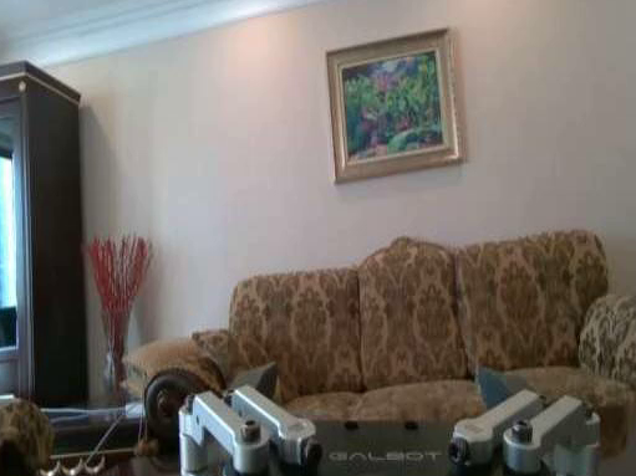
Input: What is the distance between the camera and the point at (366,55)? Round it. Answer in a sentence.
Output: In camera coordinates, the point at (366,55) has a depth of 2.6 meters.
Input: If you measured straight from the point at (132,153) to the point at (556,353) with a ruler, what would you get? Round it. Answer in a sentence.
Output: The point at (132,153) and the point at (556,353) are 2.8 meters apart.
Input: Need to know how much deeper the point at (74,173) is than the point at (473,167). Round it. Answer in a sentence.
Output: From the camera, the point at (74,173) is more distant than the point at (473,167) by 0.5 meters.
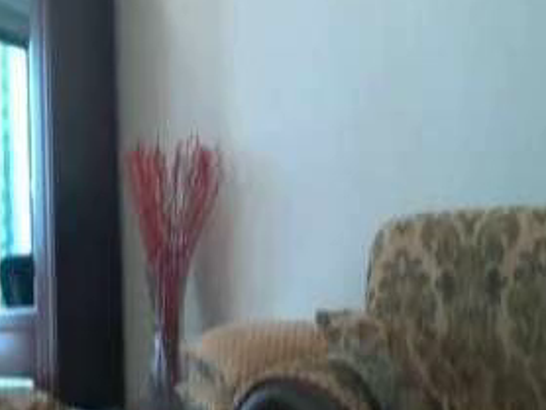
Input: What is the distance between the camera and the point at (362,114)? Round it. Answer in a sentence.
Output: In camera coordinates, the point at (362,114) has a depth of 2.3 meters.
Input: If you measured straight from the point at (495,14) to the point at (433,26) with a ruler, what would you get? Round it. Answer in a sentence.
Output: The point at (495,14) and the point at (433,26) are 0.2 meters apart.
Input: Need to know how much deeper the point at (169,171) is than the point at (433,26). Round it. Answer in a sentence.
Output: From the camera, the point at (169,171) is more distant than the point at (433,26) by 0.4 meters.
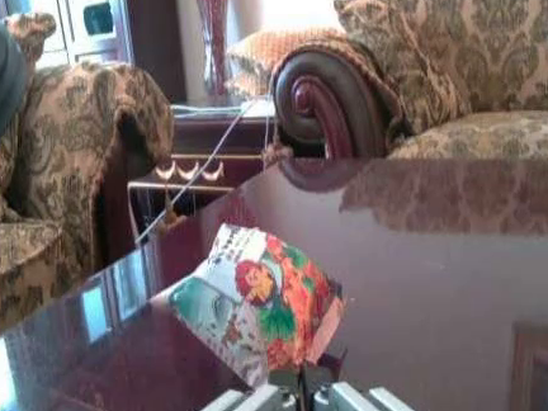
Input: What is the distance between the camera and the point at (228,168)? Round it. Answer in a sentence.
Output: In camera coordinates, the point at (228,168) has a depth of 1.5 meters.
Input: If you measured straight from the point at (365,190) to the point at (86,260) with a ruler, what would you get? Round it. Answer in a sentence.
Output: The point at (365,190) and the point at (86,260) are 0.6 meters apart.
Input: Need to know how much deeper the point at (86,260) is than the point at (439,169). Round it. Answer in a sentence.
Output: From the camera, the point at (86,260) is more distant than the point at (439,169) by 0.2 meters.
